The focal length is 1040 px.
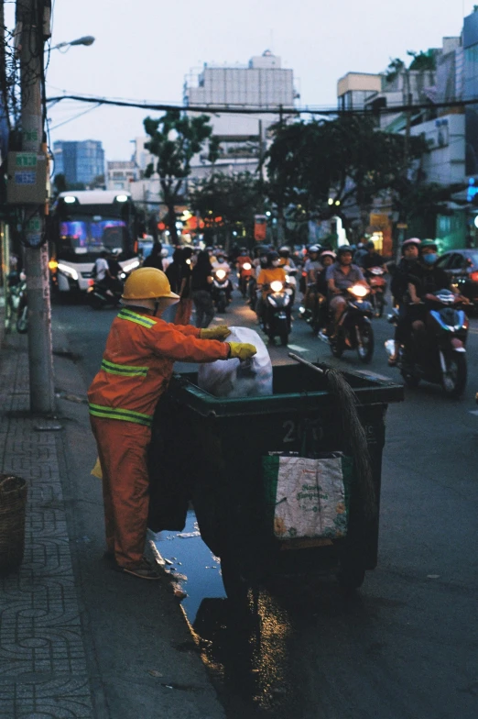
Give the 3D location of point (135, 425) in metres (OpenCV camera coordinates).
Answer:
(-0.55, 0.35, 5.50)

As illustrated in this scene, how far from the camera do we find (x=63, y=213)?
69.9 ft

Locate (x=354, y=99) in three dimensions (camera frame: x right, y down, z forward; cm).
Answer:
(873, -1957, 7862)

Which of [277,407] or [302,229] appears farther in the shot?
[302,229]

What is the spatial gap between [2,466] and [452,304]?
19.5 ft

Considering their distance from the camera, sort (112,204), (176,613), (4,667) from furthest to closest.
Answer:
(112,204) > (176,613) > (4,667)

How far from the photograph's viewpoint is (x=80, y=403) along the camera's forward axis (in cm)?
1244

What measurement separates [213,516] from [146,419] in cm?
67

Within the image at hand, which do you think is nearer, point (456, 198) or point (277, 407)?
point (277, 407)

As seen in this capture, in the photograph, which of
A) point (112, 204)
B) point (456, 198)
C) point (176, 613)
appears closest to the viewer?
point (176, 613)

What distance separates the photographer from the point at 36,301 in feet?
34.9

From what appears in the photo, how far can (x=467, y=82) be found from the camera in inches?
1874

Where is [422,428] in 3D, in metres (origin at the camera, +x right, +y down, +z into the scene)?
(1.82, 0.68, 10.32)

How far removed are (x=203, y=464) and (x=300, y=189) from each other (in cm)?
4989

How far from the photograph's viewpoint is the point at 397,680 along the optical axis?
4.41 m

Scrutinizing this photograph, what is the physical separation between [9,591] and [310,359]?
1157 centimetres

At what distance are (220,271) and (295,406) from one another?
2299 centimetres

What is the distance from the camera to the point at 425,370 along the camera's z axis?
12.4m

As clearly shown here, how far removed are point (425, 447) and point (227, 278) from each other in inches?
740

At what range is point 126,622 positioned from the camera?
5.01 m

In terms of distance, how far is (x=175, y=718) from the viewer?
4008mm

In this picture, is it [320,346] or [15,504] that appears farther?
[320,346]

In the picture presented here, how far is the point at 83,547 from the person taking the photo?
247 inches
